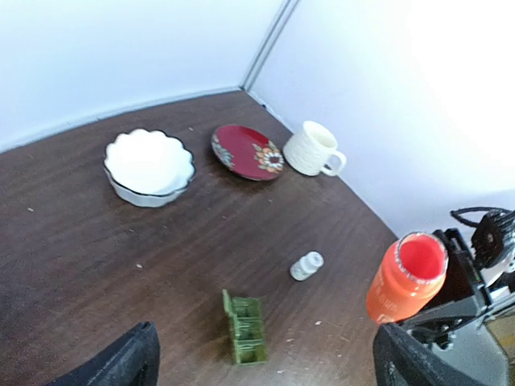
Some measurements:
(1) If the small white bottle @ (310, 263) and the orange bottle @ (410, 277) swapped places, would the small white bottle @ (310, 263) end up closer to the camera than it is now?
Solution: Yes.
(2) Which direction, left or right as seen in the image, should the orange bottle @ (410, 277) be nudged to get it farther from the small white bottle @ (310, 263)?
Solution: Right.
